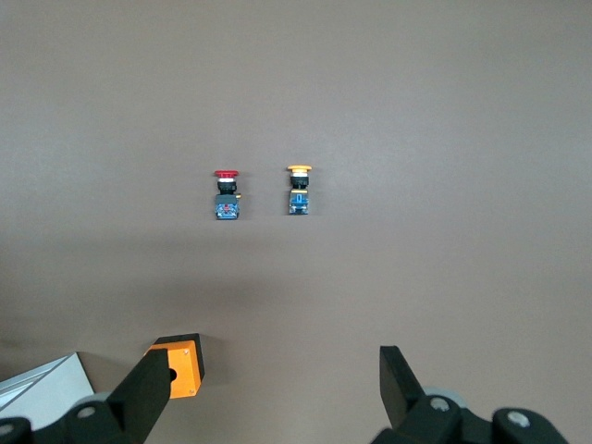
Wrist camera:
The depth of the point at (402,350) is 0.621m.
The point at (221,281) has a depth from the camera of 0.603m.
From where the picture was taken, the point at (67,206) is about 0.585m away.
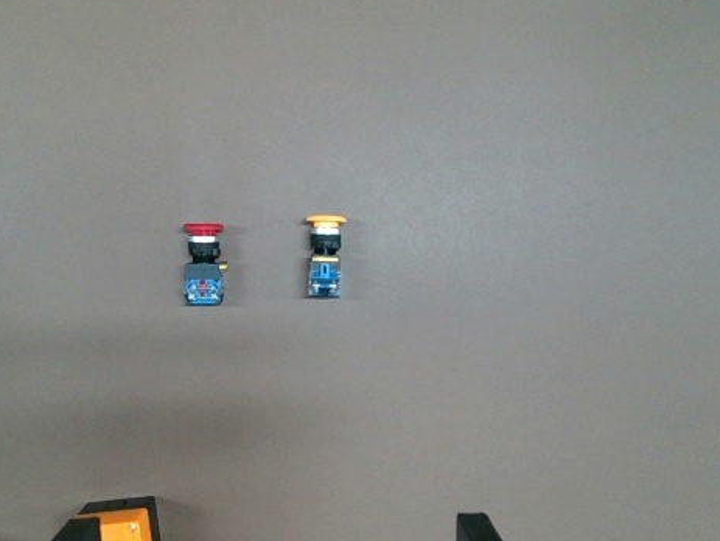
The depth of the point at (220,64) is 0.580m.
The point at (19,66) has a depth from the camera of 0.563m.
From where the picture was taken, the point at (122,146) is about 0.573m away.
